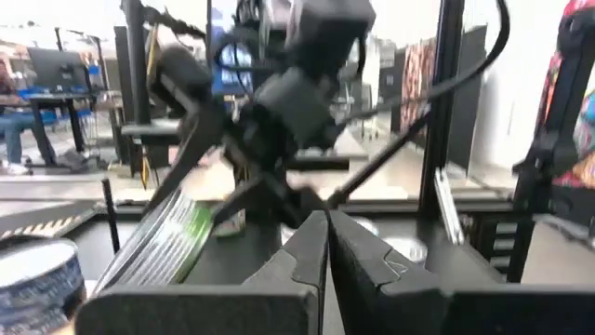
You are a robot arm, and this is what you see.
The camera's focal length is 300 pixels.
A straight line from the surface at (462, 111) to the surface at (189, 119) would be 4071 mm long.
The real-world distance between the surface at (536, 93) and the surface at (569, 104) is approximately 3432 mm.
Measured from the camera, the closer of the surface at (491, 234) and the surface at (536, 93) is the surface at (491, 234).
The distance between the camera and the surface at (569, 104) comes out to 571 mm.
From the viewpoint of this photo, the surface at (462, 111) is 3660 mm away.
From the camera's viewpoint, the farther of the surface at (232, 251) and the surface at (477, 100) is the surface at (477, 100).
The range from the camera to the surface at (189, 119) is 219 mm.
